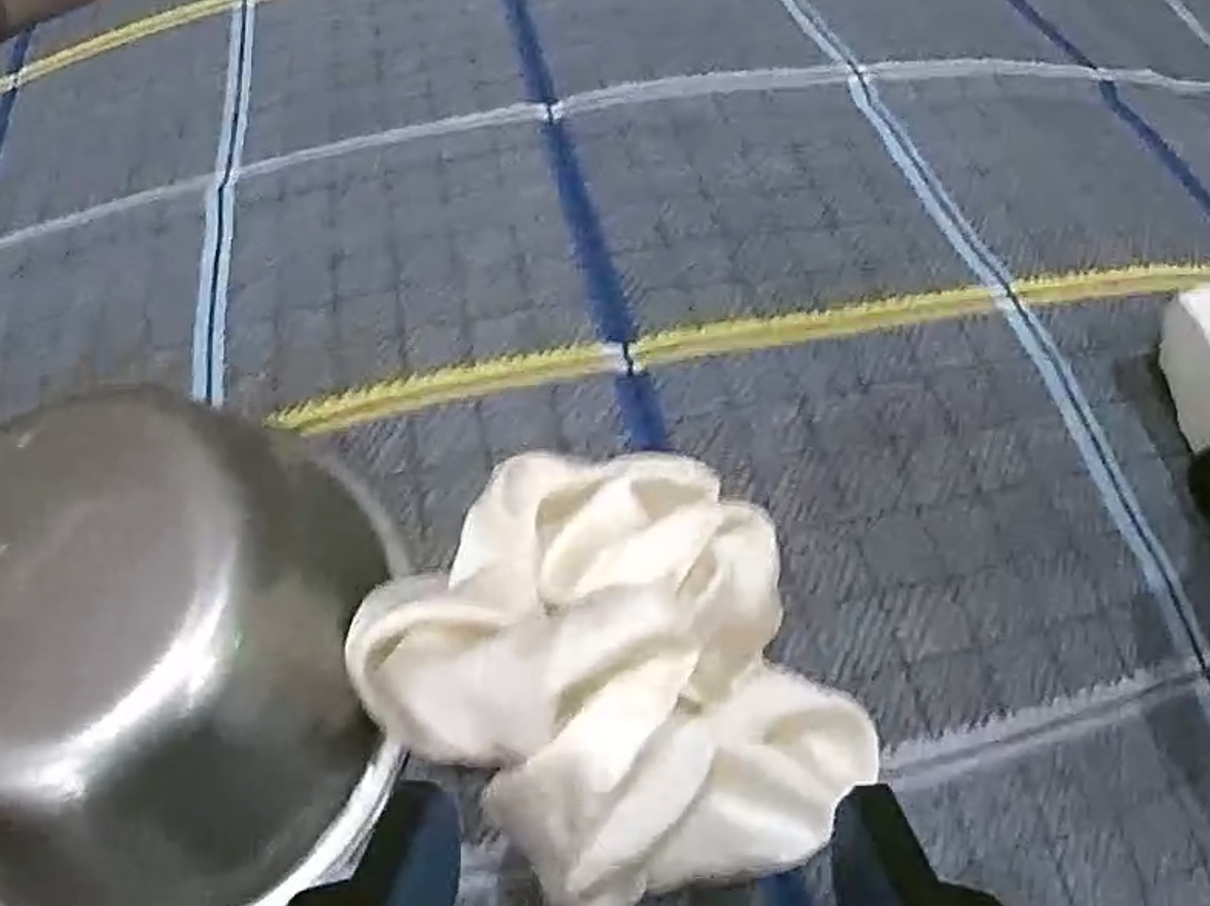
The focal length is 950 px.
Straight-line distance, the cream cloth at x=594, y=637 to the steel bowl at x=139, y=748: 7.6 cm.
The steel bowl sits 13.4 cm from the camera.
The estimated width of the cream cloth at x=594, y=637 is 8.5 cm.
